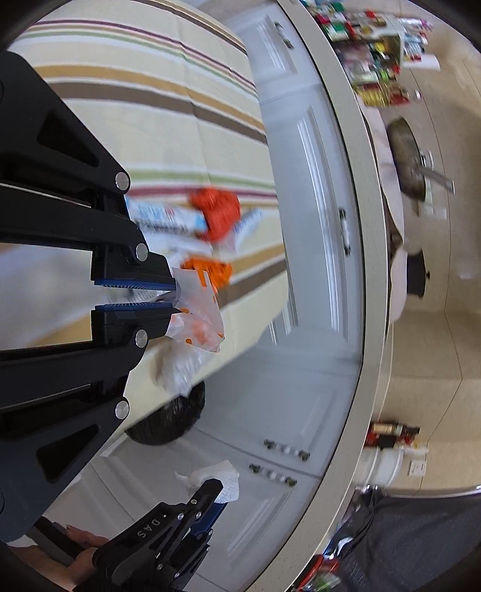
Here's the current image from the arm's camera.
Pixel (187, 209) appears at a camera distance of 23.5 cm.
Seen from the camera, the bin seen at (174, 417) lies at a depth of 57.6 cm.
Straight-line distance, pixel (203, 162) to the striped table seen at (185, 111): 8.8 cm.
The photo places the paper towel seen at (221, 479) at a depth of 16.7 cm.
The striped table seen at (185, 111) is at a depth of 23.3 cm.
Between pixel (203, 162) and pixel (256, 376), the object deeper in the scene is pixel (256, 376).
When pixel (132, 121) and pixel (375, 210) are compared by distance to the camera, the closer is pixel (132, 121).
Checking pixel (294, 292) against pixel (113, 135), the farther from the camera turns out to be pixel (294, 292).
